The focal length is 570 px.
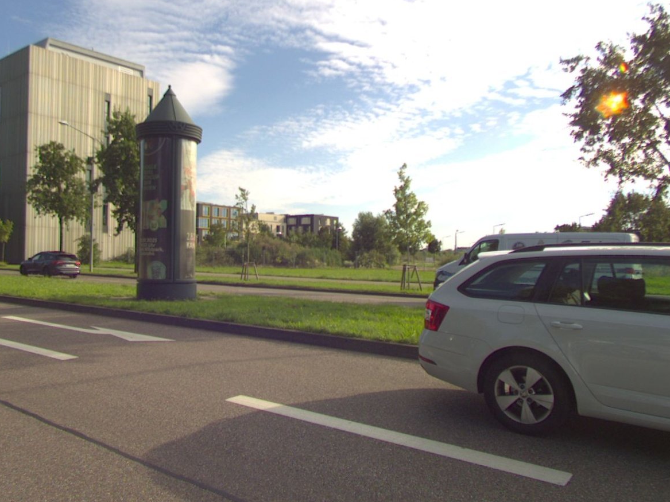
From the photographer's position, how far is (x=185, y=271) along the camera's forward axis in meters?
13.8

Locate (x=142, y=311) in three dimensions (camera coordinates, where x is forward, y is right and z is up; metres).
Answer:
(11.35, -3.97, -1.20)

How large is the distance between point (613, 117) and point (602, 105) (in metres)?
0.77

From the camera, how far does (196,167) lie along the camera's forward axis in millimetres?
14263

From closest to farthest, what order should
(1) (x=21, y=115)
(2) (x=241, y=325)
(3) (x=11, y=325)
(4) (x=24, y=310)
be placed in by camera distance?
(2) (x=241, y=325) → (3) (x=11, y=325) → (4) (x=24, y=310) → (1) (x=21, y=115)

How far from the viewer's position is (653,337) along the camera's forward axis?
4.23m

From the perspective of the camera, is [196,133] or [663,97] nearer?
[196,133]

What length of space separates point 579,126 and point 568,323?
19146 mm

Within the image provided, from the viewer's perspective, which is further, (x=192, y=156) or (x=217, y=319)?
(x=192, y=156)

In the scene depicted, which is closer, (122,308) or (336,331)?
(336,331)

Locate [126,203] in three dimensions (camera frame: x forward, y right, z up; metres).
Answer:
(37.26, -14.14, 3.10)

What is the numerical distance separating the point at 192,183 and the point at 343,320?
6612mm

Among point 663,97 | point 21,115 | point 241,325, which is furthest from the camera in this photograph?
point 21,115

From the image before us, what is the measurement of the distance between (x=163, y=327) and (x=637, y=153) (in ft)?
60.0

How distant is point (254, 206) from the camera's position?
97.7ft

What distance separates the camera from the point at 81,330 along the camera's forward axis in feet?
31.8

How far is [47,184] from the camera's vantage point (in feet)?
136

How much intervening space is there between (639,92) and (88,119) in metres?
60.0

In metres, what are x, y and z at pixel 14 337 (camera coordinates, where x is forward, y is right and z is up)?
(8.80, -5.23, -1.38)

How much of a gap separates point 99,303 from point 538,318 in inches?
413

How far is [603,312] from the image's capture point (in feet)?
14.6

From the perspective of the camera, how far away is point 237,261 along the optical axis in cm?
6784

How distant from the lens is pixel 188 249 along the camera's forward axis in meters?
14.0
